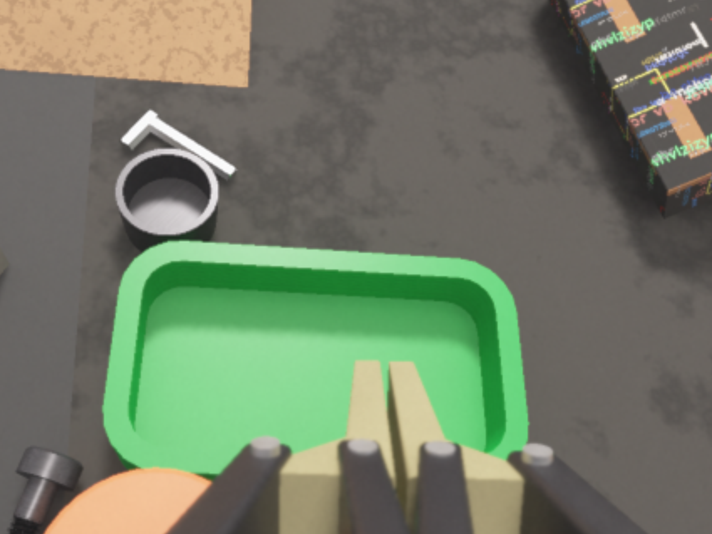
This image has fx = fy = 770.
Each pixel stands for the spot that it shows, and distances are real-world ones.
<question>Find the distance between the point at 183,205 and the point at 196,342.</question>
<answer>roughly 5.7 cm</answer>
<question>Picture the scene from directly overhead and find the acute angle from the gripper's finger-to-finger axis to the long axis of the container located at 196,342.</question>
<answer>roughly 1°</answer>
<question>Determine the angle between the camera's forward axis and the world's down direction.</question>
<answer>roughly 28°</answer>
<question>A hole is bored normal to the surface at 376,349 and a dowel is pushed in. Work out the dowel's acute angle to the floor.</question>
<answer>roughly 90°</answer>
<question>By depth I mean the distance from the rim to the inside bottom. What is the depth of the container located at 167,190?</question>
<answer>roughly 1.6 cm</answer>
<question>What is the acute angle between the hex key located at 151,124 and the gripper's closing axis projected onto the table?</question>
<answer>roughly 31°</answer>
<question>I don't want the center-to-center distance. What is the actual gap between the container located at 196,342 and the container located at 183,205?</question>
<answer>roughly 0.7 cm</answer>
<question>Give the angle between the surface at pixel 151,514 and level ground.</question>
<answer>roughly 0°</answer>
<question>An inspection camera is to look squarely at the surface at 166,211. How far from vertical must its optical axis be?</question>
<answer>roughly 0°</answer>
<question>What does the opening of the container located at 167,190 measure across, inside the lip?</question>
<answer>roughly 3.2 cm</answer>
